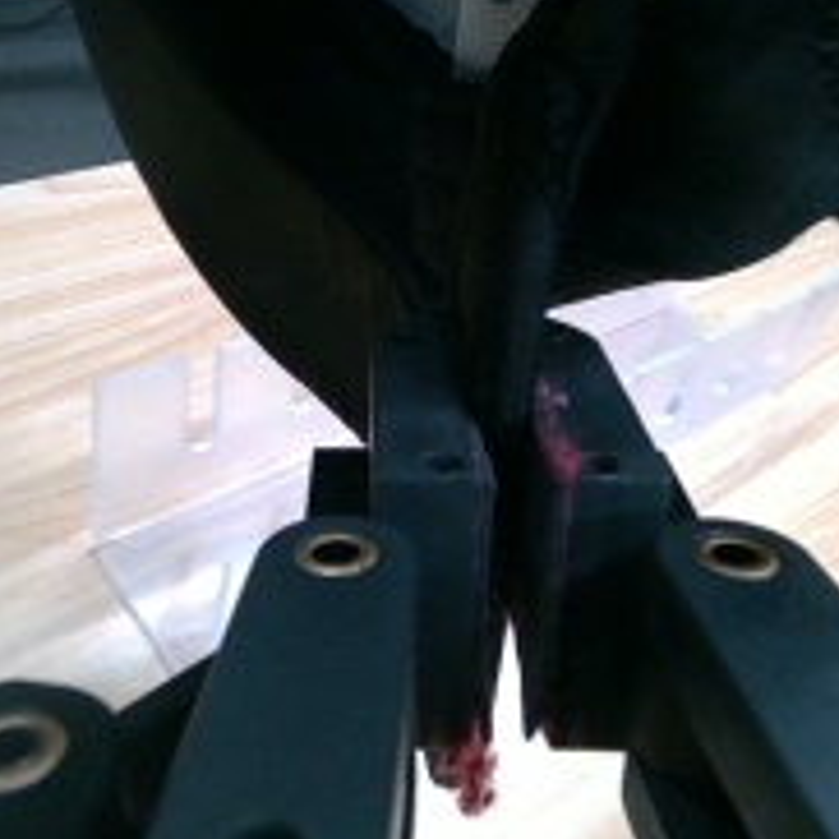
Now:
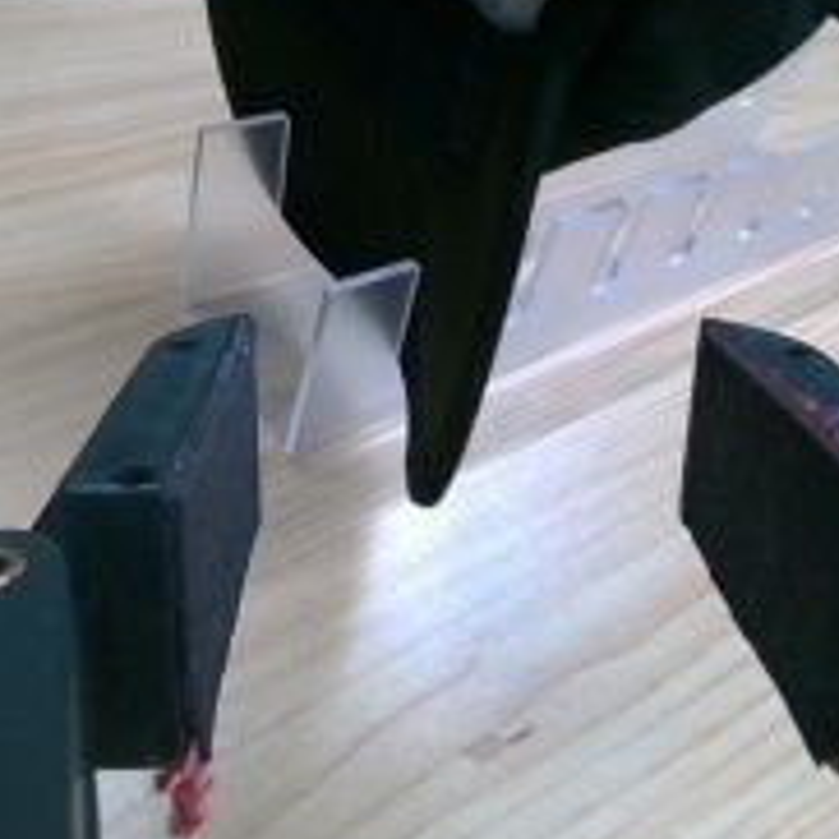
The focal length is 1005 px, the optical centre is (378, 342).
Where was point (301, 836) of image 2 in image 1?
out of view
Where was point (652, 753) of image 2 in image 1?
out of view
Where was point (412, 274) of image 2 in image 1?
hidden
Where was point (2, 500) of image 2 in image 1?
out of view
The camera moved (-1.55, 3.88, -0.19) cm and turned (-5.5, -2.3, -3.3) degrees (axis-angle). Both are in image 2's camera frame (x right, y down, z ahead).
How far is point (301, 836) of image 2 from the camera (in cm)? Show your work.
Same point in image 1: out of view, so can't triangulate
Depth: about 21.6 cm
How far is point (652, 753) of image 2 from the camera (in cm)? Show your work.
Same point in image 1: out of view, so can't triangulate
Depth: about 24.7 cm
